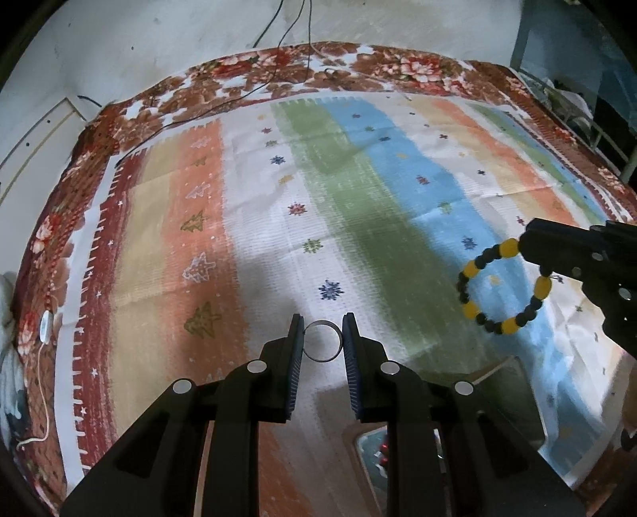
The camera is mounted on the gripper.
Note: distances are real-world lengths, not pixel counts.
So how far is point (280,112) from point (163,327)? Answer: Approximately 462 mm.
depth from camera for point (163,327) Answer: Roughly 211 mm from the viewpoint.
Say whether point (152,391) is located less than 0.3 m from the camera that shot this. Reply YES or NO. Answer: YES
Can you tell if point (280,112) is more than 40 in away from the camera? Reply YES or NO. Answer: NO
